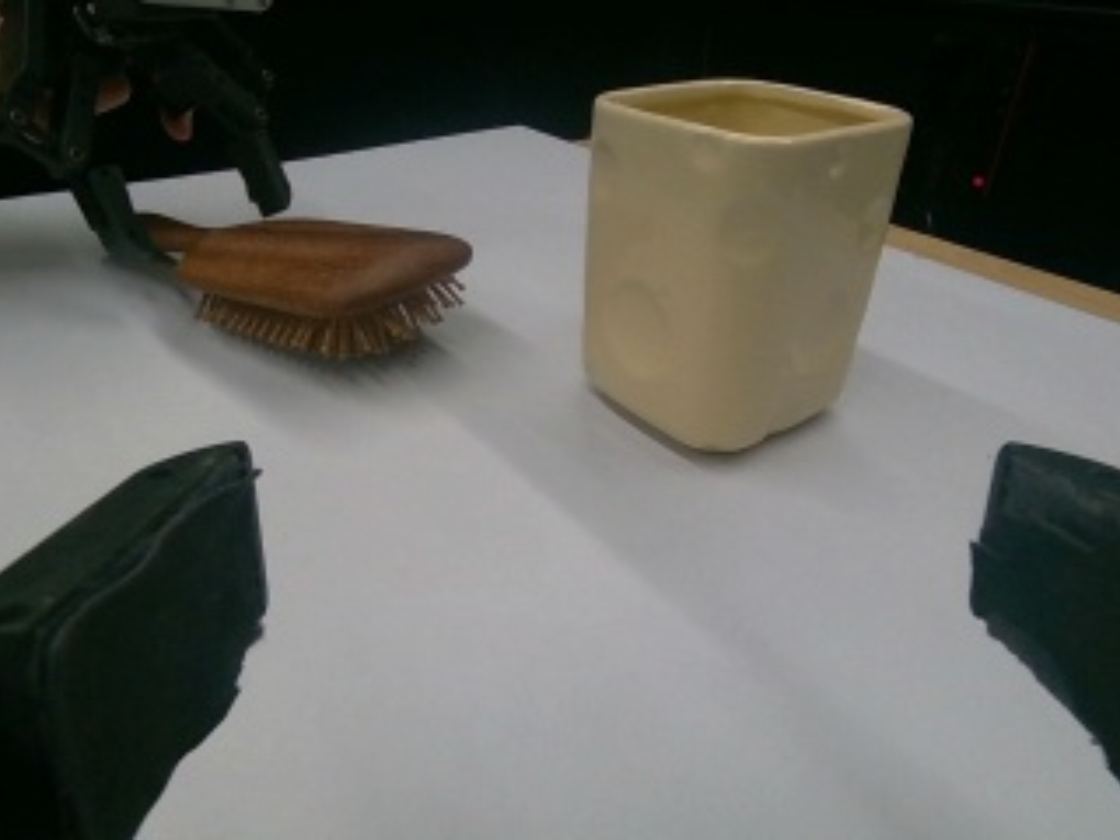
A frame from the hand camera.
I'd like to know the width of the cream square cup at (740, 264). 9.7 cm
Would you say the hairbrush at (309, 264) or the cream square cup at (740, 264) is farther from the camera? the hairbrush
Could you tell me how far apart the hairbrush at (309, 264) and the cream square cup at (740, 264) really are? 17.0 cm
